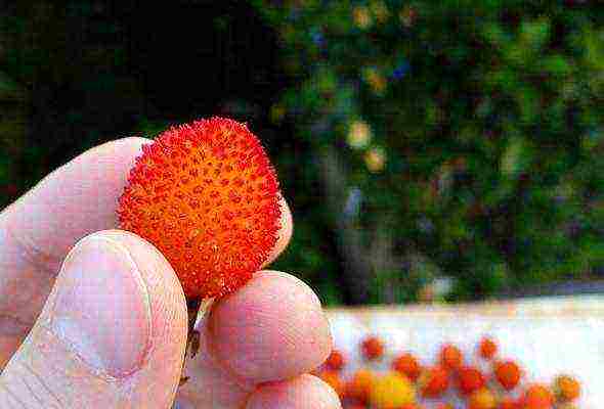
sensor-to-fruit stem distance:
0.158 meters
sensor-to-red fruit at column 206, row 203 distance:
0.150 meters
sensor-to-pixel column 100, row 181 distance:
0.185 meters
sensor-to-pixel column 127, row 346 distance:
0.141 meters
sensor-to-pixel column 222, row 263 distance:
0.153 meters
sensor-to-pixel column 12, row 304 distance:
0.196 meters
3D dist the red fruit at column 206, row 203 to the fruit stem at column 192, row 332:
0.019 meters
